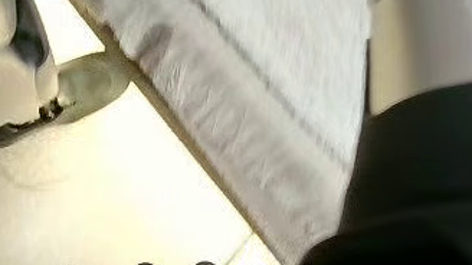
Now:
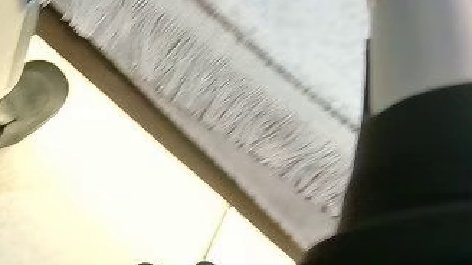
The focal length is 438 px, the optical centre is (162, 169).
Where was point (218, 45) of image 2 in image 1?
[247, 89]
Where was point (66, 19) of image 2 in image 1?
[117, 39]
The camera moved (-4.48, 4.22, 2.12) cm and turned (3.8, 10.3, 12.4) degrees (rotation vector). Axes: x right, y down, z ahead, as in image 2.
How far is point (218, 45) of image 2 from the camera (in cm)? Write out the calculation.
Match in image 1: (247, 89)
Lens distortion: small
Without the rotation = (247, 89) rotated by (-3.8, -10.3, -12.4) degrees = (152, 112)
Shift in y = 112 - 45 = 67 px
Pixels from centre = 112 - 169 = -57 px
Depth = (focal length * move down - pixels from centre * move ahead) / shift = (438 * 4.22 - (-57) * 2.12) / 67 = (1848.36 - (-120.84)) / 67 = 1969.2 / 67 = 29.4 cm
